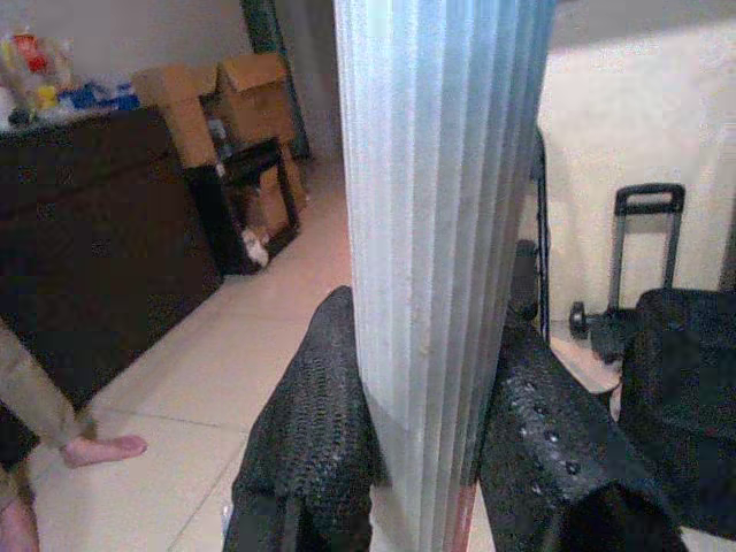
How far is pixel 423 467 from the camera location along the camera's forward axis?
0.236 ft

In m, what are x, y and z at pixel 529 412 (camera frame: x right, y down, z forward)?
(0.023, 0.020, 0.067)

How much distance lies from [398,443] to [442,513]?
19mm

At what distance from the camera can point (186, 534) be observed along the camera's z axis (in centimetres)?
96.5

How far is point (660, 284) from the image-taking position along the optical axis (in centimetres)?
118.0

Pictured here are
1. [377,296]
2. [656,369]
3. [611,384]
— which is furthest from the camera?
[611,384]

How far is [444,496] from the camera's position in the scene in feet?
0.250

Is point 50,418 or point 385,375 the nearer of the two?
point 385,375

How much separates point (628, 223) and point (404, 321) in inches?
49.82

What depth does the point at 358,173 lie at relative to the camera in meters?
0.059

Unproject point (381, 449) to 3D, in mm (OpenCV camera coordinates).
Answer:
(2, 28, 74)

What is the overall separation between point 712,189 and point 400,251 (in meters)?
1.269

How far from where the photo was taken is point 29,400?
111.7 cm

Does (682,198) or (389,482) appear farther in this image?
(682,198)

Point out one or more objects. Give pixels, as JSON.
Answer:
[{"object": "pale blue broom pole", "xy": [437, 230]}]

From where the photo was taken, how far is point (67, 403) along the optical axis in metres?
1.191

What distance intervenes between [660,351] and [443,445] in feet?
3.247

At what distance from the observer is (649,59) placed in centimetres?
98.3
